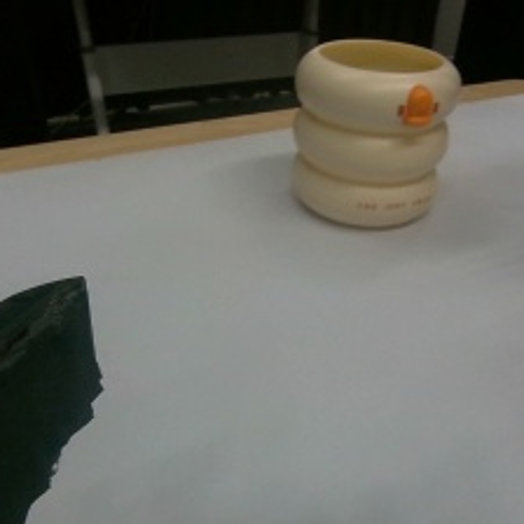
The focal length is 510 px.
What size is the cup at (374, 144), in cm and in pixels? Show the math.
Physical size ≈ 13.1 cm
Edge pixels: (370, 228), (379, 41)
Apparent size = √((379 - 370)² + (228 - 41)²) = 187 px
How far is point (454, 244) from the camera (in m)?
0.330
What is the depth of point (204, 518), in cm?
18.1
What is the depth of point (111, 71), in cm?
159.9
